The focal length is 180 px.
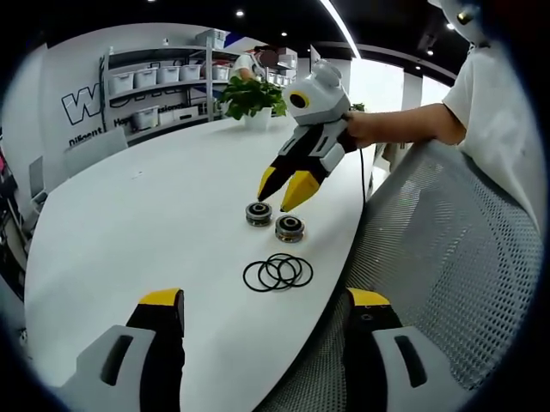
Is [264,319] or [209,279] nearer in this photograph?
[264,319]

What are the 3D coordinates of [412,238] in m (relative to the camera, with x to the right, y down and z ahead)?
(0.172, 0.035, 0.169)

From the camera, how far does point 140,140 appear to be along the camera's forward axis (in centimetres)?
191.0

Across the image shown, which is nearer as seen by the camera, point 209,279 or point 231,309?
point 231,309

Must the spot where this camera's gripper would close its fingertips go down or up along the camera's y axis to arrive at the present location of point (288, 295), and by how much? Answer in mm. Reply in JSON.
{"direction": "down", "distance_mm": 37}

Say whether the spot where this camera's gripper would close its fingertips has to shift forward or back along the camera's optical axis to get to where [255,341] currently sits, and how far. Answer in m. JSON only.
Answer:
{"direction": "forward", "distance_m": 0.025}

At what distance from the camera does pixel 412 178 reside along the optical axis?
0.754 feet

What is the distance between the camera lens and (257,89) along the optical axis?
0.742 meters

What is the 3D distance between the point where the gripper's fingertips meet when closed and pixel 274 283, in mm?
87

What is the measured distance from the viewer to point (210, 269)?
0.209m

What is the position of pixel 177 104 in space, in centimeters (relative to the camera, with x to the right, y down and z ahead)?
(-148.8, -167.2, 225.0)

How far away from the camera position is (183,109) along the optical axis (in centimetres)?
208.9

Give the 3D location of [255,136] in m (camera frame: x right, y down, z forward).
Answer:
(-0.070, -0.325, 0.767)

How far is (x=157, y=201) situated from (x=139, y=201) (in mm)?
55

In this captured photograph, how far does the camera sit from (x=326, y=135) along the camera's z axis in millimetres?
201

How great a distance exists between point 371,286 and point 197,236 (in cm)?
24.9

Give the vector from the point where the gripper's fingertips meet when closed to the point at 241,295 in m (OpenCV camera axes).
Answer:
(-0.036, 0.037, 0.067)

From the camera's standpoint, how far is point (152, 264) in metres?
0.203

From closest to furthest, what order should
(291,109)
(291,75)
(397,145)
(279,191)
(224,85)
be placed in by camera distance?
(291,109) < (279,191) < (397,145) < (224,85) < (291,75)

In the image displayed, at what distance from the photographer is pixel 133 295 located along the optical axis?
15.9 centimetres

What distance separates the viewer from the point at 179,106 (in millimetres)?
2294

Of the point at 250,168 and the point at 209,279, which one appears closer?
the point at 209,279

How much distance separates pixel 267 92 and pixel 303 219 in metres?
0.773

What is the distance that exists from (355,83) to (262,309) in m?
5.921

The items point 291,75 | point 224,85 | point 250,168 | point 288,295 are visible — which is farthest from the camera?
point 291,75

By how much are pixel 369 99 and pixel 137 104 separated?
5558 mm

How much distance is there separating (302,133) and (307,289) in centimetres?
20.5
